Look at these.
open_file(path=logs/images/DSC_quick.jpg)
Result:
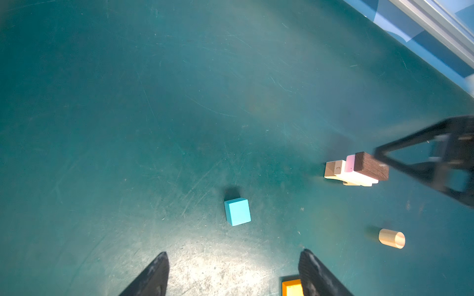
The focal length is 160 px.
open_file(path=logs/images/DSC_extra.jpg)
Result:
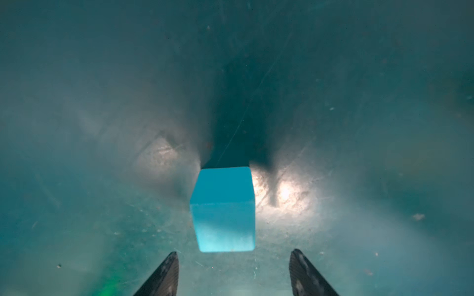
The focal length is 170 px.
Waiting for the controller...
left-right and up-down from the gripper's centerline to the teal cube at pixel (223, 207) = left by 0.4cm / up by 3.7cm
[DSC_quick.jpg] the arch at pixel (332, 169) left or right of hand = right
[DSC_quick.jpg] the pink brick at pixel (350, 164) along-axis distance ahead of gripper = 18.1cm
